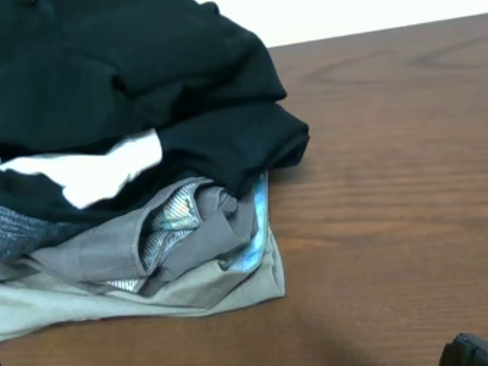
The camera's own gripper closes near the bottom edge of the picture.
> Relative to my gripper, is the white garment located at 92,177 on the left or the right?
Left.
> Depth estimate for the white garment located at 92,177, please.
25cm.
